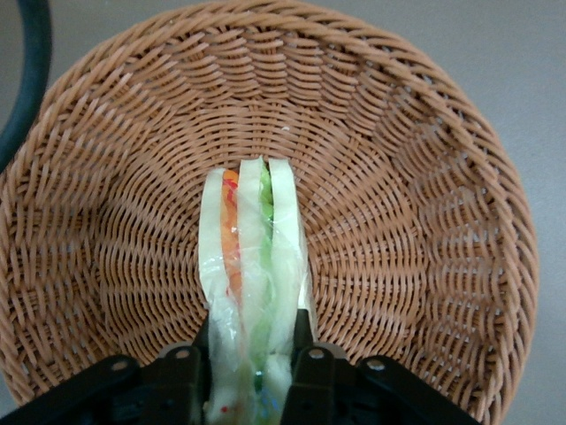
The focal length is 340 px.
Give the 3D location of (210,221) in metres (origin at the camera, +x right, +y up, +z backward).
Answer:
(-0.037, -0.002, -0.168)

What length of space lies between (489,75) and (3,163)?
0.950 ft

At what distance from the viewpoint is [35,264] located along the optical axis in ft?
0.663

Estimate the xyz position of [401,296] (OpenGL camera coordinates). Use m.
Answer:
(0.071, -0.048, -0.210)

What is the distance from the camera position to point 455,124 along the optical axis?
16.2 centimetres

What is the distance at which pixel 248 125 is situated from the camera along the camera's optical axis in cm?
21.2

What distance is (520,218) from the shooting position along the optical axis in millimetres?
162

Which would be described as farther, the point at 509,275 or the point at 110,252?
the point at 110,252

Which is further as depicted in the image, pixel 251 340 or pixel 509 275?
pixel 509 275

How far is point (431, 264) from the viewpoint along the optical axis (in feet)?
0.684

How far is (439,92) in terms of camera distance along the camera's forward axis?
0.164 m

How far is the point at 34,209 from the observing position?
7.76 inches

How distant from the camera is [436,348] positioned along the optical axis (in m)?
0.199

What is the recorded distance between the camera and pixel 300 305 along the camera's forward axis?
151 millimetres

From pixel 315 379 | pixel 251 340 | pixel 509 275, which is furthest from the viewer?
pixel 509 275

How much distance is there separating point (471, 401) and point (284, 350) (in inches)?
4.37

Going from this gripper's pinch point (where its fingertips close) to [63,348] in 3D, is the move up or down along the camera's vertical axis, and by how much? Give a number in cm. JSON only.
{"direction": "down", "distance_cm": 2.9}

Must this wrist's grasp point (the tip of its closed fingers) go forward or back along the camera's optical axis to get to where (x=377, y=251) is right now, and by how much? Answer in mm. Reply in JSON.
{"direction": "forward", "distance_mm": 45}

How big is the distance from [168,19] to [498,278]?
210 mm

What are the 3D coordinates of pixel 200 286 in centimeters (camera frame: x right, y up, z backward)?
(-5.5, -4.4, -22.0)

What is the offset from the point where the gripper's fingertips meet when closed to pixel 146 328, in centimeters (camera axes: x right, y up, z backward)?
(-8.0, -2.1, -6.3)

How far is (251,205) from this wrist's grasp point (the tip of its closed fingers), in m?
0.058

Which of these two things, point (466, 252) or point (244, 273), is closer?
point (244, 273)

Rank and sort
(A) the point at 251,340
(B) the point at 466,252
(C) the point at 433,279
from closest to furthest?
(A) the point at 251,340, (B) the point at 466,252, (C) the point at 433,279

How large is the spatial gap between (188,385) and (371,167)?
157 mm

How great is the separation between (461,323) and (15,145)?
0.869 ft

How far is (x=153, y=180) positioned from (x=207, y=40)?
0.092 m
